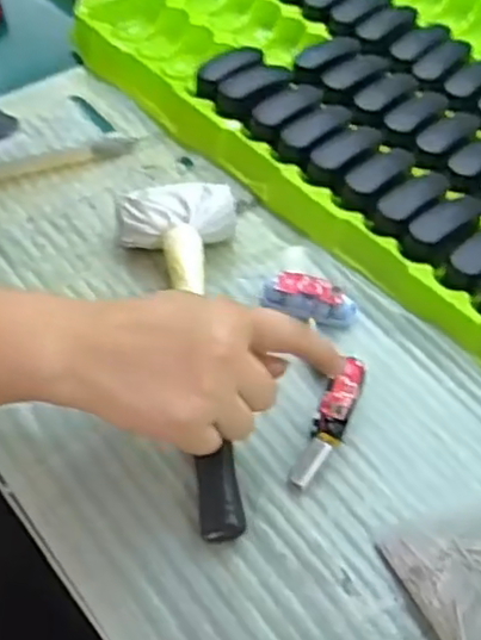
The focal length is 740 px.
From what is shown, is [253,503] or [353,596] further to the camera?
[253,503]

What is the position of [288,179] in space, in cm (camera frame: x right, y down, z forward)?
(3.4, -9.3, 54.0)

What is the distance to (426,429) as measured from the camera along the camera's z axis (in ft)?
1.458

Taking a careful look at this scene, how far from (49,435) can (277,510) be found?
5.43 inches

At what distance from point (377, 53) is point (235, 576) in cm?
45.0

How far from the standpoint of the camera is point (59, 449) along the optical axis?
16.48 inches

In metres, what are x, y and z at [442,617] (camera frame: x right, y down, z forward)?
(0.102, 0.150, 0.350)

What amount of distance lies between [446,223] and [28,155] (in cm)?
30.9

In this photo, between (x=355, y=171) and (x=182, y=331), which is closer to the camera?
(x=182, y=331)

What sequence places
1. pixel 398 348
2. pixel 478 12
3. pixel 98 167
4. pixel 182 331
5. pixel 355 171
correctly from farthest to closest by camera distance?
pixel 478 12, pixel 98 167, pixel 355 171, pixel 398 348, pixel 182 331

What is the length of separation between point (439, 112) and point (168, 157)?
8.08 inches

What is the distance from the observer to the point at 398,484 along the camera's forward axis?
0.416 m

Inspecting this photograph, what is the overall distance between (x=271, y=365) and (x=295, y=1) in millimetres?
417

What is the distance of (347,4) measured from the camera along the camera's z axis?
0.682 meters

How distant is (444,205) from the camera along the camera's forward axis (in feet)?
1.702

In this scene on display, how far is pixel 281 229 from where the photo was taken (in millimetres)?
542

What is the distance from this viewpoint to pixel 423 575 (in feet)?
1.186

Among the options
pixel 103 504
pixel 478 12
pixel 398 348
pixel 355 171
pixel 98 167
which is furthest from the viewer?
pixel 478 12

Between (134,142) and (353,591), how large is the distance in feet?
1.264

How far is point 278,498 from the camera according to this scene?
40.4 cm

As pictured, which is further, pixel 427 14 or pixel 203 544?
pixel 427 14

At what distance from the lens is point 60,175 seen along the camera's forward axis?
0.582 metres

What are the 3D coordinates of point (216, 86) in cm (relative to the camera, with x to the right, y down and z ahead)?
(-1.6, -16.5, 58.5)
